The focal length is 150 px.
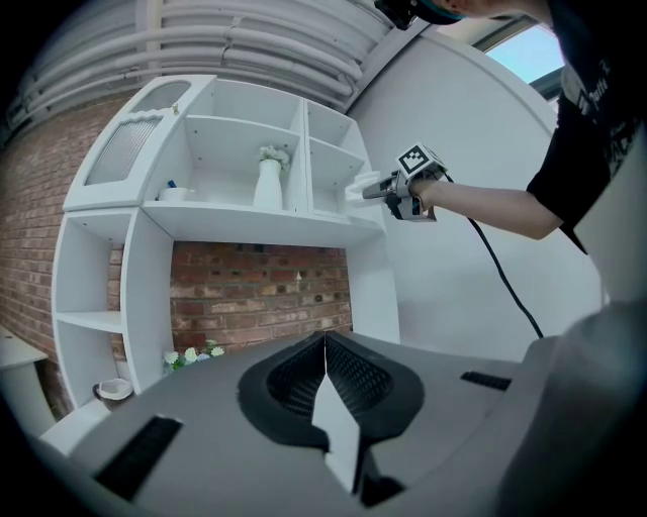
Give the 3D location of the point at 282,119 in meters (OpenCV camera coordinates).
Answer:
(-0.197, -0.674, 0.576)

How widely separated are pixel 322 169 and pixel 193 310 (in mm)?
754

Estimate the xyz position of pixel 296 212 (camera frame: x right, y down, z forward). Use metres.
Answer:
(-0.066, -0.113, 0.365)

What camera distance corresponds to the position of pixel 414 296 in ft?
2.341

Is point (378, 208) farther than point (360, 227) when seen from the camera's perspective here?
Yes

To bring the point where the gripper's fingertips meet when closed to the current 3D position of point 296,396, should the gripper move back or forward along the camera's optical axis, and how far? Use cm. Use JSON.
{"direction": "back", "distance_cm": 4.2}

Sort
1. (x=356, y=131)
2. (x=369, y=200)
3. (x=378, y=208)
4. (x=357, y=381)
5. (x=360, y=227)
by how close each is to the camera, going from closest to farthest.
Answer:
(x=357, y=381), (x=369, y=200), (x=360, y=227), (x=378, y=208), (x=356, y=131)

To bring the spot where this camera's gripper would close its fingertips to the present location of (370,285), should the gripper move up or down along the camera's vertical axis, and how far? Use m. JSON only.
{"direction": "down", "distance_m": 0.052}

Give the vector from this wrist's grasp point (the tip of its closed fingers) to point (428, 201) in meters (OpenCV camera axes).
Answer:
(0.207, -0.170, 0.157)

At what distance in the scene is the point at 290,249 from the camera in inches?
26.18

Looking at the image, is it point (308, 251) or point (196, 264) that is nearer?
point (196, 264)

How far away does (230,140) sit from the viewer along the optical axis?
0.392 m

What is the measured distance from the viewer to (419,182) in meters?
0.266

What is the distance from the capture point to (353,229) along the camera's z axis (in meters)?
0.485

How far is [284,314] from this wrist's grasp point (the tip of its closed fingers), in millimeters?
545

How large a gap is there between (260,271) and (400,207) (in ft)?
1.747

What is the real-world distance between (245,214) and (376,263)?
45.6 cm

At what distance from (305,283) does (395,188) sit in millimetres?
514

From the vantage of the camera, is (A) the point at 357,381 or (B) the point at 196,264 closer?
(A) the point at 357,381

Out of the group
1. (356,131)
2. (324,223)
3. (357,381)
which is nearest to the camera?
(357,381)

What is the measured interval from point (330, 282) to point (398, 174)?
0.554m

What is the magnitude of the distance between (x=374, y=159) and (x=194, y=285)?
4.104ft

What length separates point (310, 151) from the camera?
50.2 cm

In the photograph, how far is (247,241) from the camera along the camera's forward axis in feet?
1.681

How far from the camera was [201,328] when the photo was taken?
17.09 inches

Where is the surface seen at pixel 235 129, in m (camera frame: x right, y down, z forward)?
(-0.278, -0.407, 0.356)

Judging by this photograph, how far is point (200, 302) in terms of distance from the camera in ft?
1.487
